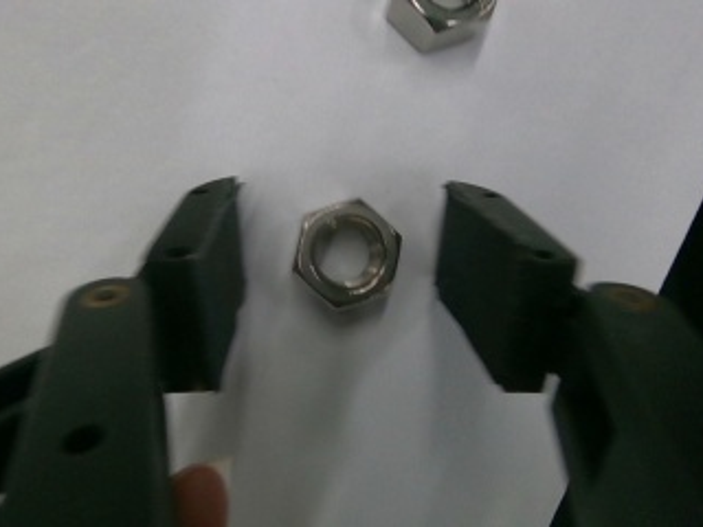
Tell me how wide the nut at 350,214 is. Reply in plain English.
In reality, the nut at 350,214 is 2.2 centimeters wide.
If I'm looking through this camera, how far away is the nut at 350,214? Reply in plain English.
Along the camera's viewing axis, the nut at 350,214 is 9.9 centimeters out.
